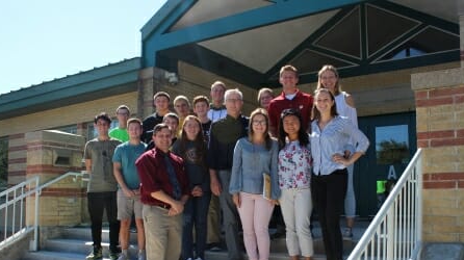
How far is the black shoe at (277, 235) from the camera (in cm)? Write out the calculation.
Edges: (269, 235), (285, 232)
True size parallel to the image plane: about 18.7 cm
Size in the image = sqrt((285 - 269)^2 + (235 - 232)^2) = 16 px
Focal length: about 470 px
Distance = focal length * true size / size in the image = 470 * 18.7 / 16 = 549.3 cm
